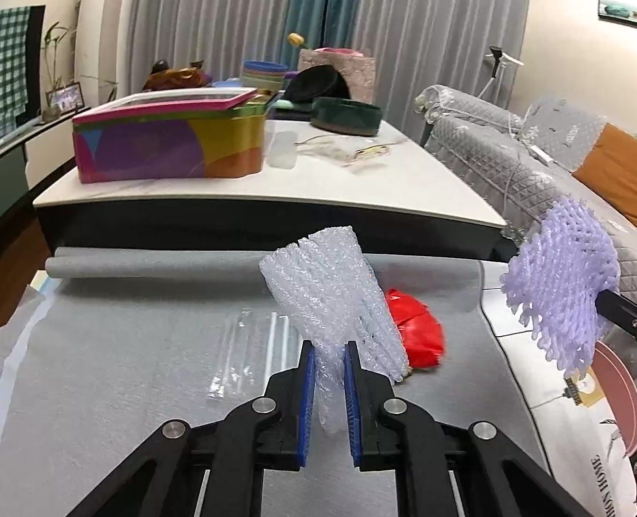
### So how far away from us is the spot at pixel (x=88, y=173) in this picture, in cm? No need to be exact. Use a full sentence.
The distance between the lens and the spot at pixel (x=88, y=173) is 26 cm.

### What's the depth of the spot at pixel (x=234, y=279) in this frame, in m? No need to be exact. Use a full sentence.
The camera sees the spot at pixel (x=234, y=279) at a depth of 0.28 m.

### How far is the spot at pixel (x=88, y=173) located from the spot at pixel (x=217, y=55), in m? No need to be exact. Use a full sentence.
Taking depth into account, the spot at pixel (x=88, y=173) and the spot at pixel (x=217, y=55) are 1.86 m apart.

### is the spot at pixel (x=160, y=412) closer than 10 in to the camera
Yes.

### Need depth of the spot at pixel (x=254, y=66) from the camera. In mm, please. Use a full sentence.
The spot at pixel (x=254, y=66) appears at a camera distance of 627 mm.

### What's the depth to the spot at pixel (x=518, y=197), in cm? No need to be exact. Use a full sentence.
Along the camera's viewing axis, the spot at pixel (x=518, y=197) is 83 cm out.

